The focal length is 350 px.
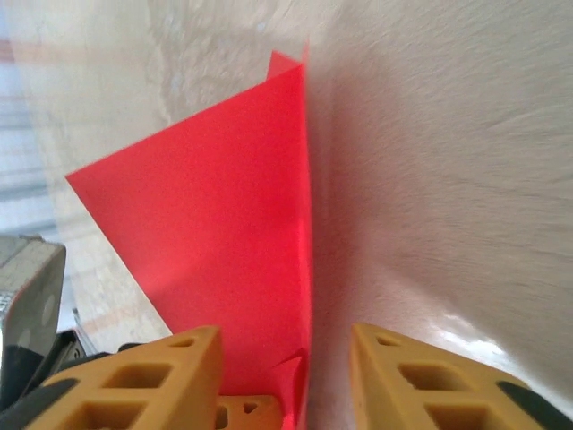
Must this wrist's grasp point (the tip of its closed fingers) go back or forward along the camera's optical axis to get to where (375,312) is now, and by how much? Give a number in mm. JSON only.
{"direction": "forward", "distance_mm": 24}

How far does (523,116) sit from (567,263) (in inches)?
1.30

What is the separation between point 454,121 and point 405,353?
5.5 cm

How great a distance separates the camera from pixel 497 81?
76 millimetres

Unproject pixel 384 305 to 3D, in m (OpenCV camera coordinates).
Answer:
(0.033, 0.030, 0.114)

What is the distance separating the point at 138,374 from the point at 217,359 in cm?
2.1

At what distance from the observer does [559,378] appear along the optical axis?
0.266ft

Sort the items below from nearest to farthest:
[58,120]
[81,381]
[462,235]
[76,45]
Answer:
[81,381] → [462,235] → [76,45] → [58,120]

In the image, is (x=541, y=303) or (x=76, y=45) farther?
(x=76, y=45)

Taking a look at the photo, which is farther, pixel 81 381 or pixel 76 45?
pixel 76 45

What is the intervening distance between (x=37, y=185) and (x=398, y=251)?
0.673m

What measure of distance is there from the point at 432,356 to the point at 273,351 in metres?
0.082

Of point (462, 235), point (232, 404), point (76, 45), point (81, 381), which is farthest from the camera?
point (76, 45)

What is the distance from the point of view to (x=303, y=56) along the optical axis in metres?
0.115

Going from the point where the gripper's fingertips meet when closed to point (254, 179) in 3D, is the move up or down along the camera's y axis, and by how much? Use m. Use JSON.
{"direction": "up", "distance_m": 0.045}

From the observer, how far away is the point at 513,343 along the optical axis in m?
0.087

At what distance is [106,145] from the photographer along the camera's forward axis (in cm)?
28.9

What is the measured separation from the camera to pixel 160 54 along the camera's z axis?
186 millimetres

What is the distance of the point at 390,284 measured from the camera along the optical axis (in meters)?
0.110

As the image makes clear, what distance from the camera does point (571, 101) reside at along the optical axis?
0.224ft

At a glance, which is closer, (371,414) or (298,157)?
(371,414)

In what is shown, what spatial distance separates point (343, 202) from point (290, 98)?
38 millimetres

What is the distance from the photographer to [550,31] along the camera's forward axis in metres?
0.068

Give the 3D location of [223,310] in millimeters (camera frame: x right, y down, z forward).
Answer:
(-23, 37, 135)

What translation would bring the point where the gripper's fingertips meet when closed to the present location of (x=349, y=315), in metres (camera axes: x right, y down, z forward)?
(0.023, 0.003, 0.033)

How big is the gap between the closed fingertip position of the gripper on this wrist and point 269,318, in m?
0.045

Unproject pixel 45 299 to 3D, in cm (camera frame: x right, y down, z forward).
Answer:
(-8.3, 3.0, 12.1)
